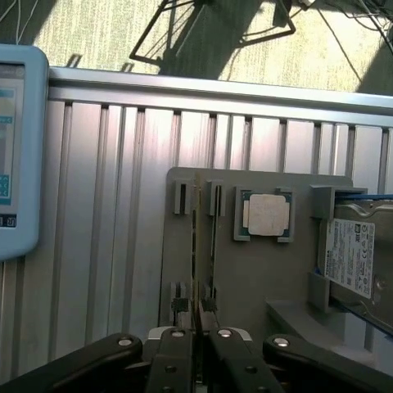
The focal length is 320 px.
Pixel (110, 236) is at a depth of 13.6 inches.
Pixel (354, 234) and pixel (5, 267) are 13.9 inches apart.
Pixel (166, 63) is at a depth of 46.5 inches.
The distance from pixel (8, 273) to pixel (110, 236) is 4.7 inches.
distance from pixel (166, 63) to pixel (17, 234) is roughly 40.5 inches
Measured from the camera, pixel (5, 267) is 13.1 inches away.
